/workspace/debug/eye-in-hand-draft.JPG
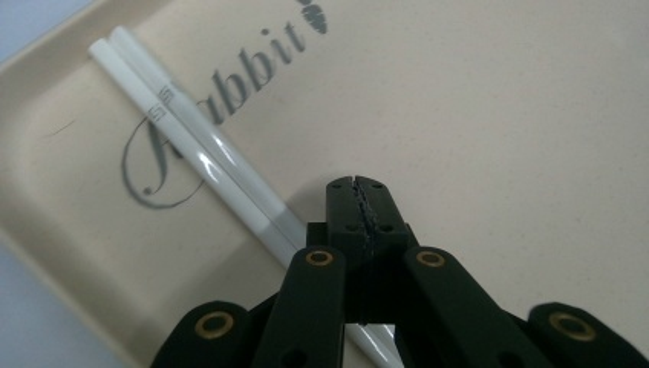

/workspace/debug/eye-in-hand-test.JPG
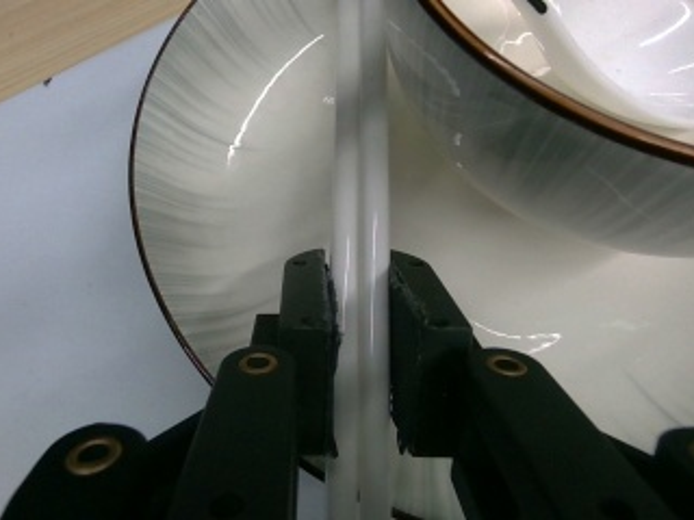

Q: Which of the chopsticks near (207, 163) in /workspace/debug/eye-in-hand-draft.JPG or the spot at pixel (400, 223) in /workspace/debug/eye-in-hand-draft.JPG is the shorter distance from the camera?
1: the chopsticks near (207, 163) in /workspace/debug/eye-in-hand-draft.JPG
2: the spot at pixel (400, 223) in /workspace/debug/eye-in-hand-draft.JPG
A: 2: the spot at pixel (400, 223) in /workspace/debug/eye-in-hand-draft.JPG
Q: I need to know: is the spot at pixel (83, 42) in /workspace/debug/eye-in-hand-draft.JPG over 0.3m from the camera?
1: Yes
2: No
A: 2: No
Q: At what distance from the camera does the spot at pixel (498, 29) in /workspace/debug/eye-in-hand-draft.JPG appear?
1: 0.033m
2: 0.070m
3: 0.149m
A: 3: 0.149m
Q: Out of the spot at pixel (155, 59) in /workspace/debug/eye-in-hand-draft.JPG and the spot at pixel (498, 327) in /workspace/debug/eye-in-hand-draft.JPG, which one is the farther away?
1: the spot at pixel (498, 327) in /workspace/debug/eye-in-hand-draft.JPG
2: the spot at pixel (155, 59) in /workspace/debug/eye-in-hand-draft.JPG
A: 2: the spot at pixel (155, 59) in /workspace/debug/eye-in-hand-draft.JPG
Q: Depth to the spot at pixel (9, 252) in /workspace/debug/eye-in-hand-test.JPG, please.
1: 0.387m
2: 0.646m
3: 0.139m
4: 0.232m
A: 3: 0.139m
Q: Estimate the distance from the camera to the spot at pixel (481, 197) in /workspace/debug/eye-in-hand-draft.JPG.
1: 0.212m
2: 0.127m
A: 2: 0.127m
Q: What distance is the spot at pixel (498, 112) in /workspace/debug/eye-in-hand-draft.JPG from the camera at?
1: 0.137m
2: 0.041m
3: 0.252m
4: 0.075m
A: 1: 0.137m
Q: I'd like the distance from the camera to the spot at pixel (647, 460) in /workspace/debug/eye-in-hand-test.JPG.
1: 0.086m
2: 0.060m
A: 2: 0.060m
